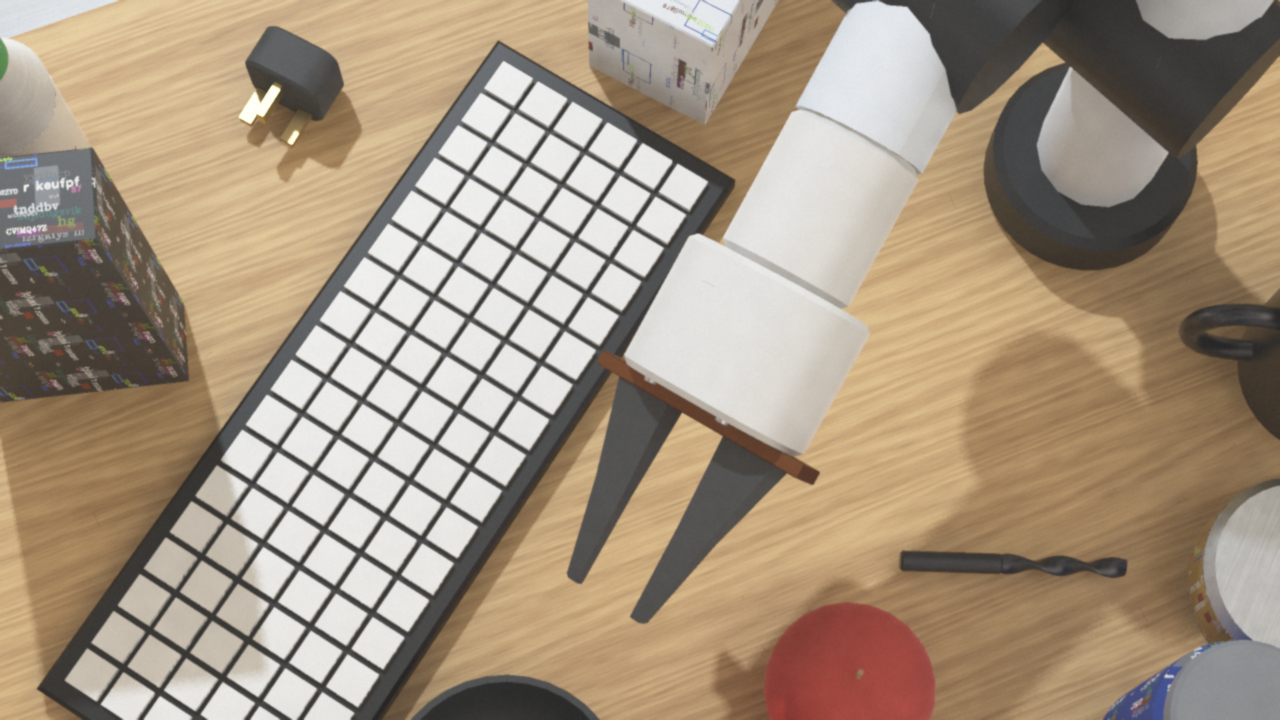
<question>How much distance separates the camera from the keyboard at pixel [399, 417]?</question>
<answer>974 mm</answer>
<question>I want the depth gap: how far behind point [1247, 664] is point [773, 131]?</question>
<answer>200 mm</answer>
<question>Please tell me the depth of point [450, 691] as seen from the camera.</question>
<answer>923 mm</answer>
